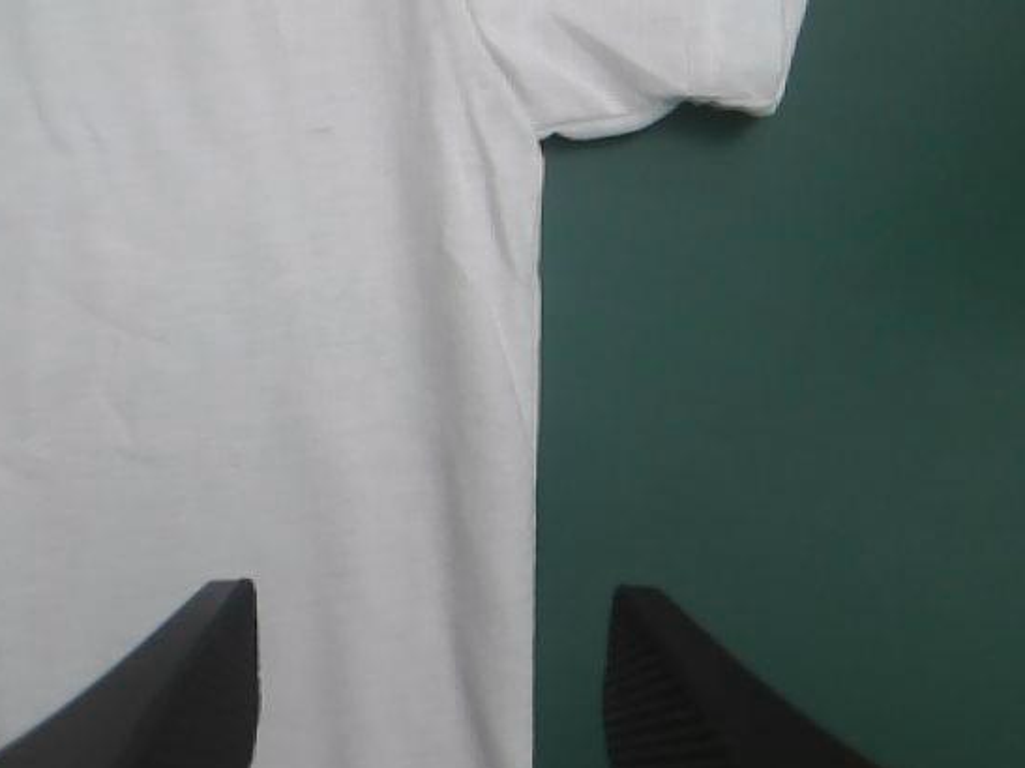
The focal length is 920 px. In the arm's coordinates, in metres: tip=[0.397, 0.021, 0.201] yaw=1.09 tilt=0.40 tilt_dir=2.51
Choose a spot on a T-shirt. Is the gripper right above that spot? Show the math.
T-shirt: pixel (163, 280)
Where the gripper would land: (399, 545)
Offset right in the picture ≈ -0.062 m
Offset up in the picture ≈ 0.066 m
Picture right, in the arm's axes = (cos(yaw), sin(yaw)) = (cos(1.09), sin(1.09)) = (0.462, 0.887)
Picture up, in the arm's axes = (-sin(yaw), cos(yaw)) = (-0.887, 0.462)
Move = offset right * picture right + offset up * picture up = -0.062 * (0.462, 0.887) + 0.066 * (-0.887, 0.462) = (-0.087, -0.025) m
Goal = tip + move = (0.397, 0.021) + (-0.087, -0.025) = (0.310, -0.004) m
Distance to move = sqrt((-0.087)^2 + (-0.025)^2) = 0.091 m
Lined up (within 0.02 m)? 0.091 >= 0.02, so no
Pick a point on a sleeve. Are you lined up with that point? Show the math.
Sleeve: pixel (669, 59)
Where the gripper would land: (399, 545)
Offset right in the picture ≈ 0.065 m
Offset up in the picture ≈ 0.125 m
Picture right, in the arm's axes = (cos(yaw), sin(yaw)) = (cos(1.09), sin(1.09)) = (0.462, 0.887)
Picture up, in the arm's axes = (-sin(yaw), cos(yaw)) = (-0.887, 0.462)
Move = offset right * picture right + offset up * picture up = 0.065 * (0.462, 0.887) + 0.125 * (-0.887, 0.462) = (-0.081, 0.115) m
Goal = tip + move = (0.397, 0.021) + (-0.081, 0.115) = (0.316, 0.136) m
Distance to move = sqrt((-0.081)^2 + 0.115^2) = 0.141 m
Lined up (within 0.02 m)? 0.141 >= 0.02, so no
